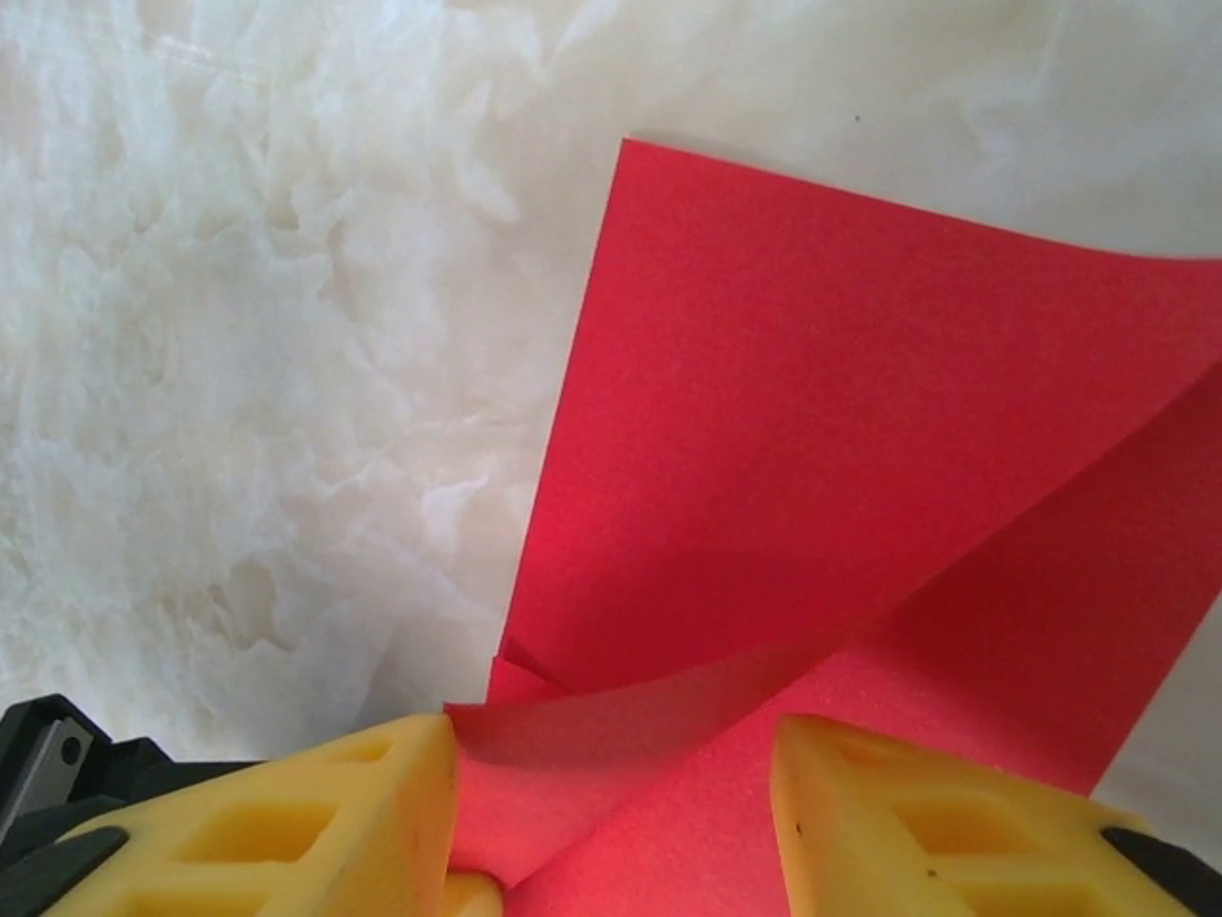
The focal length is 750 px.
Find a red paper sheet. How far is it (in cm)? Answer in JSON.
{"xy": [846, 409], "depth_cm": 10.0}
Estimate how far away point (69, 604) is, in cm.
29.9
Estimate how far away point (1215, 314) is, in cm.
7.8
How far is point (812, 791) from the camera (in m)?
0.076
